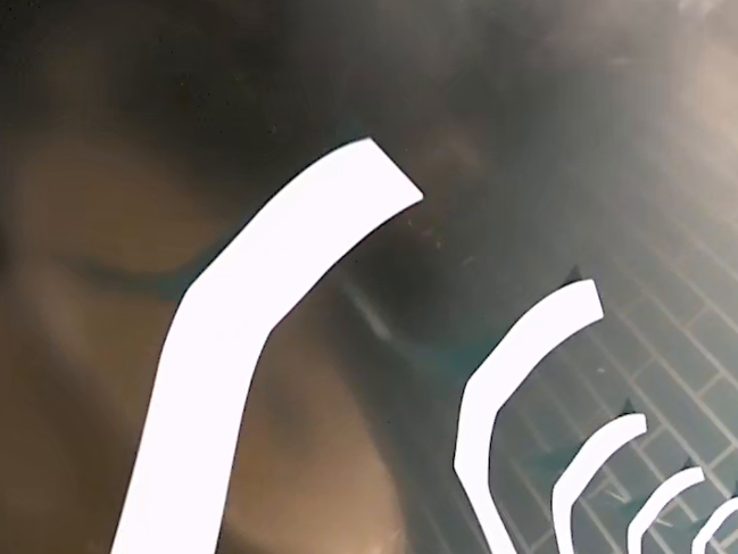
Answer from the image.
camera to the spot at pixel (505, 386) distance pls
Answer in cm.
19 cm
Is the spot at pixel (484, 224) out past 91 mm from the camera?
yep
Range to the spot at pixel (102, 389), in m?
0.12 m
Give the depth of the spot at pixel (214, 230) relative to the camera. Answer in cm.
11 cm
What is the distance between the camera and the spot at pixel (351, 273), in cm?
13 cm
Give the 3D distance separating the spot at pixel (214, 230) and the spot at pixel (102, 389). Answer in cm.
3 cm
